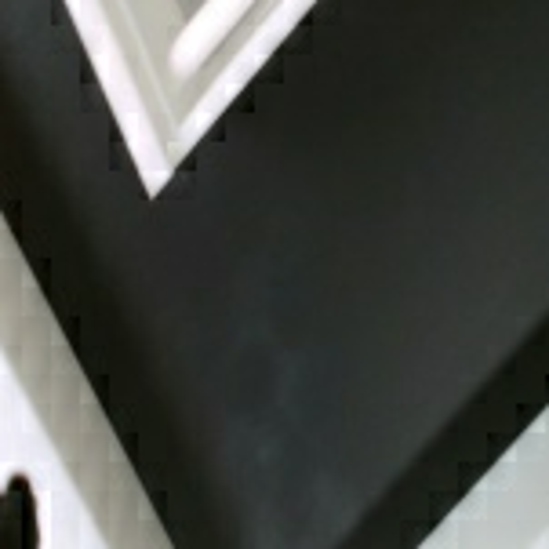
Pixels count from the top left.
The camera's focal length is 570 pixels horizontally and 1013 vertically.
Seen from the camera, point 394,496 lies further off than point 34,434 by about 38 millimeters.
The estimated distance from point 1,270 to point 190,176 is 62 millimeters.
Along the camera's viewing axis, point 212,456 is 216 millimeters out.
